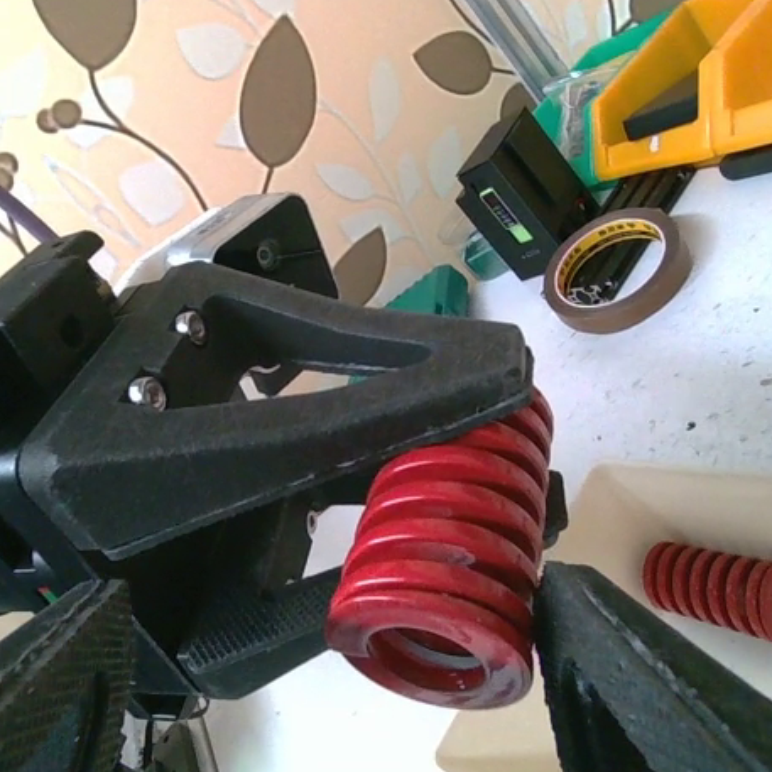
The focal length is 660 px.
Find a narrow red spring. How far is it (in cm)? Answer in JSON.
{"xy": [431, 603], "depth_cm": 9.0}
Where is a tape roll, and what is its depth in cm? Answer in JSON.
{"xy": [630, 223], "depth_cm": 48.3}
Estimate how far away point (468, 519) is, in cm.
10.2
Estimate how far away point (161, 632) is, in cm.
13.2
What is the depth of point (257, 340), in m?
0.144
